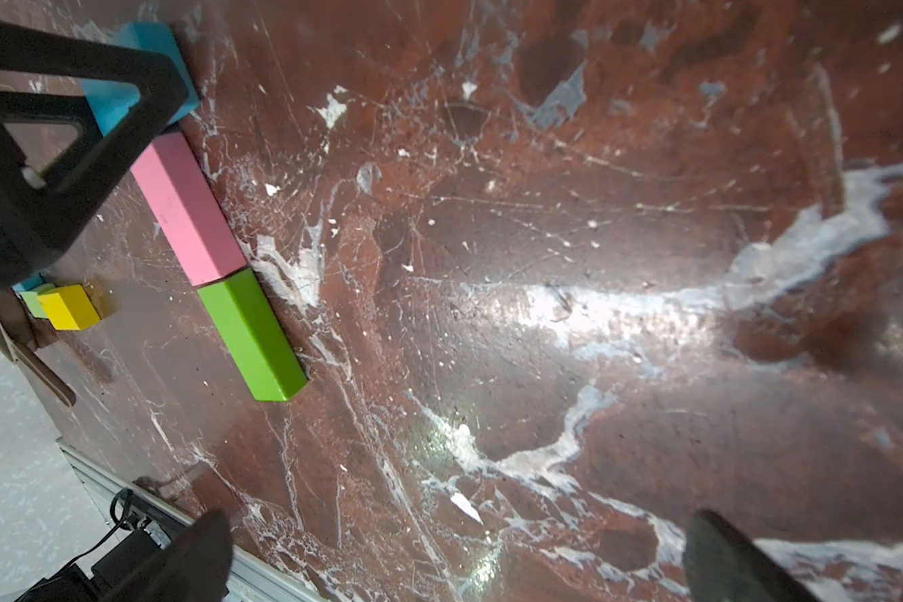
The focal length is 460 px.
**Question:** How long is the green block at (x=234, y=297) please? Roughly is fine. Reply in plain English.
**Answer:** Physically, the green block at (x=234, y=297) is about 6 centimetres in length.

**Question:** What is the distance between the camera and the pink block at (x=167, y=171)? Roughly is fine. Reply in plain English.
**Answer:** Looking through the camera, the pink block at (x=167, y=171) is about 19 centimetres away.

**Question:** The green block at (x=234, y=297) vs the yellow block at (x=72, y=314), which is nearer the lens? Reply in plain English.
**Answer:** When the green block at (x=234, y=297) and the yellow block at (x=72, y=314) are compared by distance to the camera, the closer is the green block.

